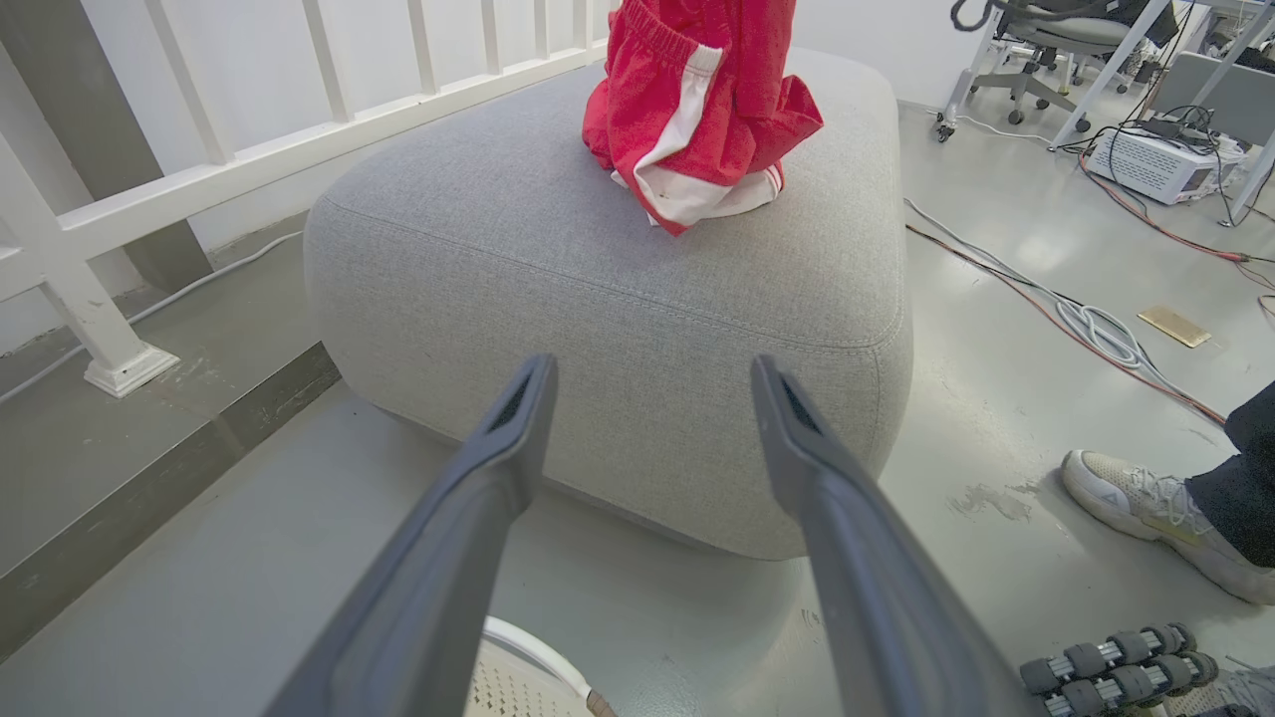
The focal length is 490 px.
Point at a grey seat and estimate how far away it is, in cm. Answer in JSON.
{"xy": [598, 268], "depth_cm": 34.7}
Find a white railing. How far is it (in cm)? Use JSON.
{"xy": [199, 188], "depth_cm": 54.2}
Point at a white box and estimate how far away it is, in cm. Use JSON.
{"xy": [1155, 164], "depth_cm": 163.6}
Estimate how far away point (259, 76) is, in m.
0.758
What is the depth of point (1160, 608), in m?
0.519
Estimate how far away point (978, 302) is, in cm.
100.1
